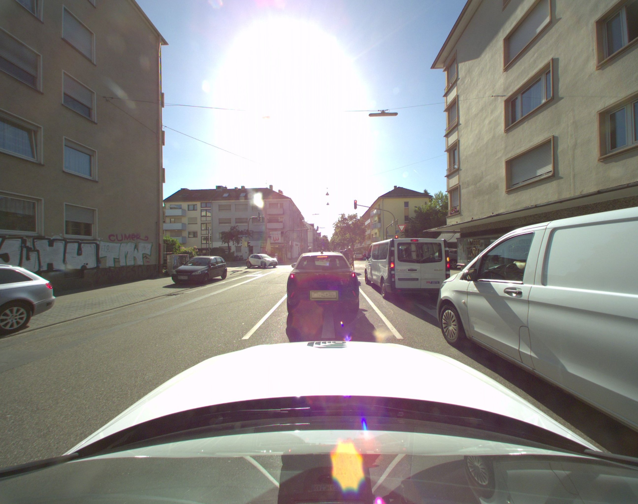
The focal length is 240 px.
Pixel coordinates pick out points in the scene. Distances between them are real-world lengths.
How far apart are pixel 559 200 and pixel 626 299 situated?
773 centimetres

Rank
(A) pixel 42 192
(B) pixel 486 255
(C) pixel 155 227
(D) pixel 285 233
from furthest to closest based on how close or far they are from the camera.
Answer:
(D) pixel 285 233, (C) pixel 155 227, (A) pixel 42 192, (B) pixel 486 255

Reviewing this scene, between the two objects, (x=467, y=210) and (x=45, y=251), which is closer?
(x=45, y=251)

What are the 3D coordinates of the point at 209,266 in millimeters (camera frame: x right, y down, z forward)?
(-6268, 845, 13161)

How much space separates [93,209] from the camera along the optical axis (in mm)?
11159

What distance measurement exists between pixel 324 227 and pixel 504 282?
38.5 m

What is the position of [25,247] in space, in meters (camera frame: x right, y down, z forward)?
(-10.78, -0.11, 8.65)

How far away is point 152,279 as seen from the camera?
561 inches

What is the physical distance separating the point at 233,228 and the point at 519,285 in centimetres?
4446

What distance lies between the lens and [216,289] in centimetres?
1067

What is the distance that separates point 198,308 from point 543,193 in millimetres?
12712

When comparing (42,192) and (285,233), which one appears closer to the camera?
(42,192)

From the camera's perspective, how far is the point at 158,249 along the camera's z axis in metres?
15.4

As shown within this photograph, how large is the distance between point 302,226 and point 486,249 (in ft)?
230

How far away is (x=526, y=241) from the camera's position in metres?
2.52

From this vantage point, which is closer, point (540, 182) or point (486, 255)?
point (486, 255)

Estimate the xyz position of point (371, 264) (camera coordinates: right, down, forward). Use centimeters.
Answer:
(200, 56, 990)

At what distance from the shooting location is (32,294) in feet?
17.4

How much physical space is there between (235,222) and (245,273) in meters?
33.0

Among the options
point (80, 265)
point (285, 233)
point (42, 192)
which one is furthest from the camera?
point (285, 233)

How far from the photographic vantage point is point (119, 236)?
12.6m

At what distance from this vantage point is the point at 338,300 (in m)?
5.59

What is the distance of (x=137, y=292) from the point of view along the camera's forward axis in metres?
9.67
